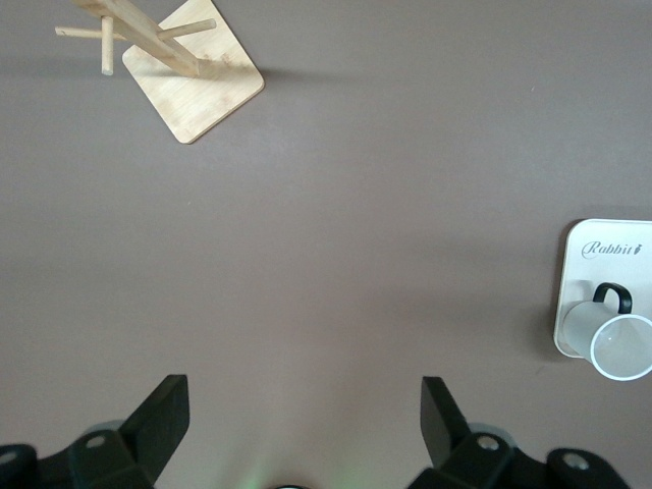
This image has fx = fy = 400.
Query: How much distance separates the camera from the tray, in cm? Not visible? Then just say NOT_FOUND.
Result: 60.1 centimeters from the camera.
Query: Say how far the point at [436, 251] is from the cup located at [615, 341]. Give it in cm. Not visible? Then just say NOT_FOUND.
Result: Looks like 30.9 centimeters.
